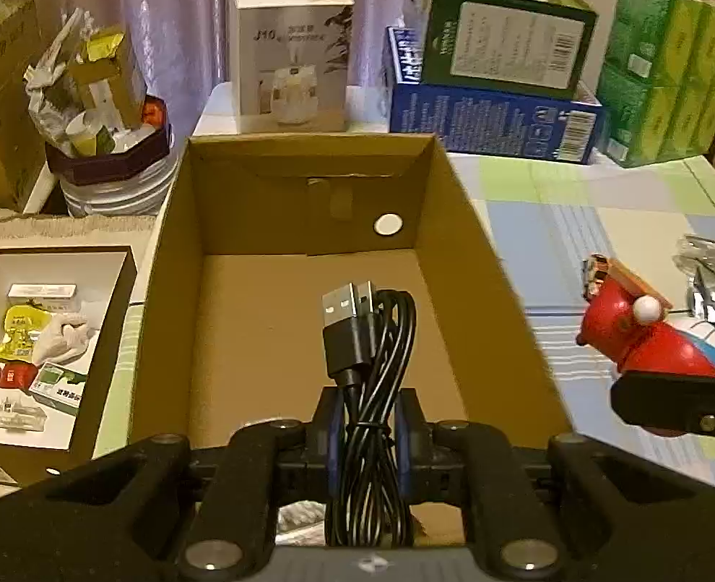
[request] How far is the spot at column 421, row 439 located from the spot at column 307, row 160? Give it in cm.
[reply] 36.5
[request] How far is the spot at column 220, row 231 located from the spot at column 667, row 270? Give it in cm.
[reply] 48.2
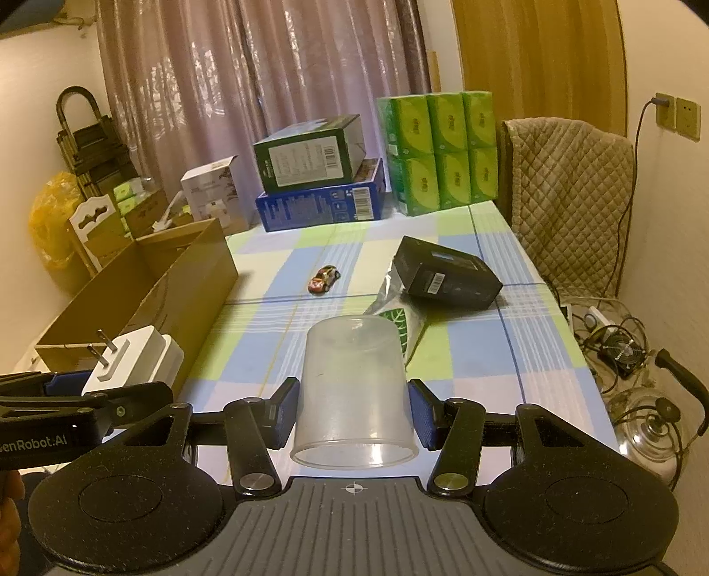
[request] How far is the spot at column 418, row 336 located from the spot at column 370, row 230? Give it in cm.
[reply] 34.6
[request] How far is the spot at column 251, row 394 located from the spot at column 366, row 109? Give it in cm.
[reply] 150.7
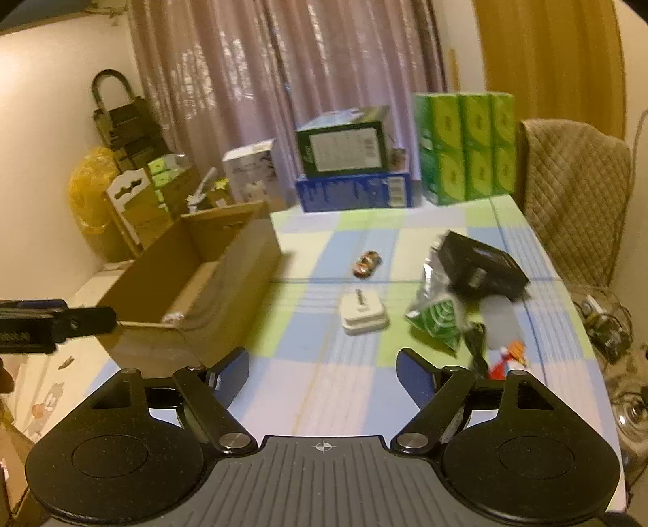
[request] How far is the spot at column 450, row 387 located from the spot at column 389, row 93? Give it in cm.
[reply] 165.2
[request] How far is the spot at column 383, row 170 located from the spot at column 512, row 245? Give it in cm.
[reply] 32.9
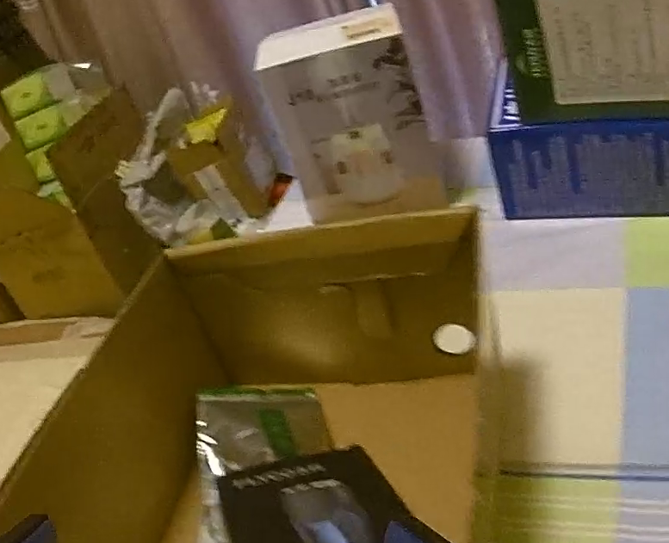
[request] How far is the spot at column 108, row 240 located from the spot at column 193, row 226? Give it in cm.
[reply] 17.7
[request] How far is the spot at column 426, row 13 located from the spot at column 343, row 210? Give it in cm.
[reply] 103.8
